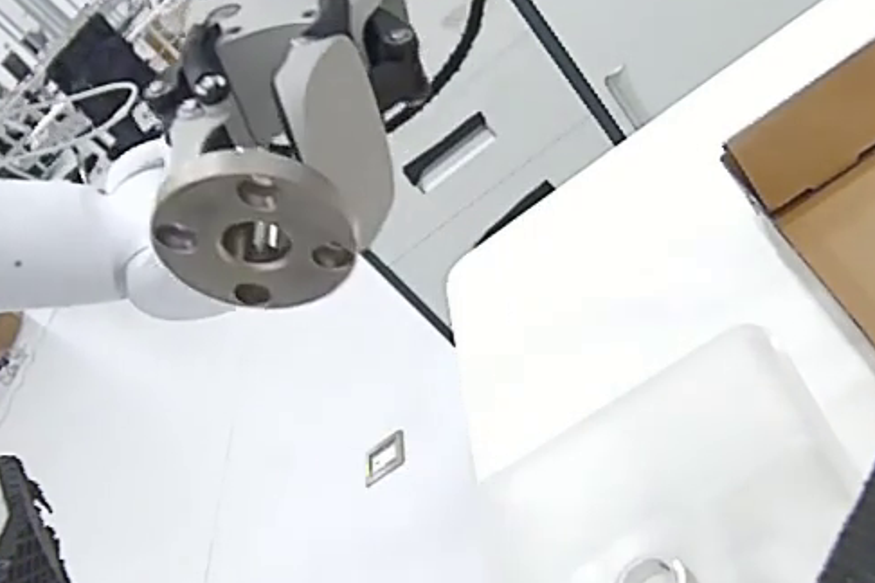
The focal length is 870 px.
If this photo were rotated 180 degrees, which side would the grey metal hub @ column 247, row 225 be on, right or left?
=> right
Using clock directions with 12 straight ahead, is the grey metal hub nearer 3 o'clock or 9 o'clock for someone in front of the camera facing it?
=> 3 o'clock
